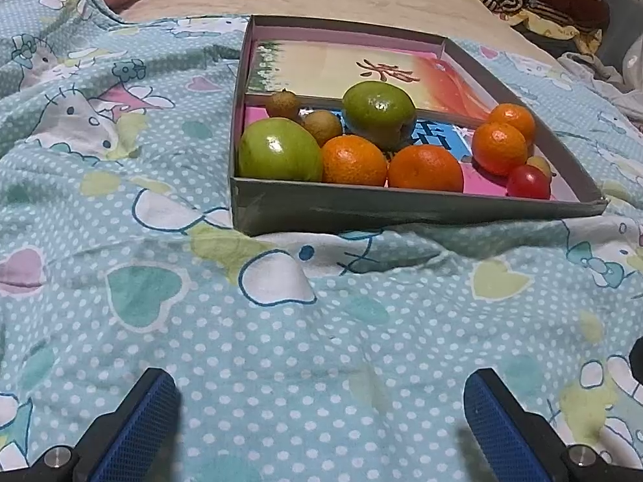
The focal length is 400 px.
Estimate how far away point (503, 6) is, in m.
1.23
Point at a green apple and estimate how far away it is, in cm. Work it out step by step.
Location: (280, 148)
Edges: (238, 147), (320, 150)
Size in the image = sqrt((320 - 238)**2 + (150 - 147)**2) = 82 px
Physical size ~ 4.0 cm
Distance from the camera = focal length * physical size / size in the image = 400 * 4.0 / 82 = 19.5 cm
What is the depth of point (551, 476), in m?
0.06
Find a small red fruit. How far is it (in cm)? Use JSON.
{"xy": [529, 183], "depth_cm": 22.0}
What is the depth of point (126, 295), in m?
0.13
